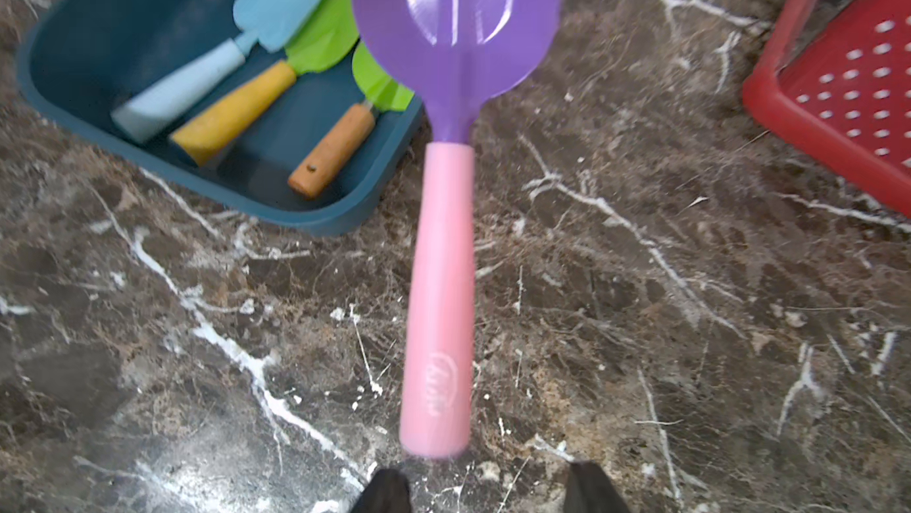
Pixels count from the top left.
Would the purple shovel @ (x=457, y=36) need a longer hook than the pale blue shovel @ (x=273, y=9) to pull it in to the camera?
Answer:
no
Which way does the purple shovel @ (x=457, y=36) slide in the picture if it's pulled away from the pale blue shovel @ (x=273, y=9), left or right?
Answer:
right
If this image had been mistakenly mirrored left-to-right, on which side of the purple shovel @ (x=457, y=36) would the pale blue shovel @ (x=273, y=9) appear, left or right?
Answer:
right
Suppose a person claims the pale blue shovel @ (x=273, y=9) is closer to the lens than the purple shovel @ (x=457, y=36). Is that person wrong or right?
Answer:
wrong
